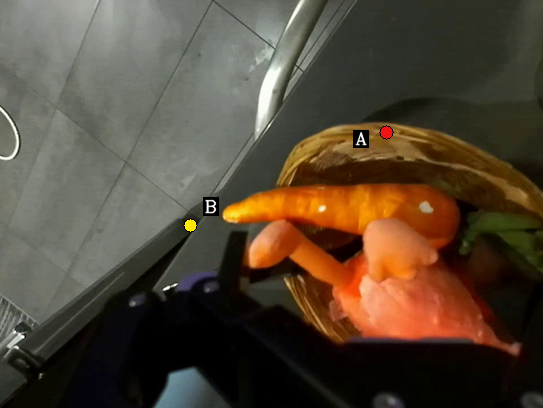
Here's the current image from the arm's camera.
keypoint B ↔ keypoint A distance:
126.4cm
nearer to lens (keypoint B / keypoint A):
keypoint A
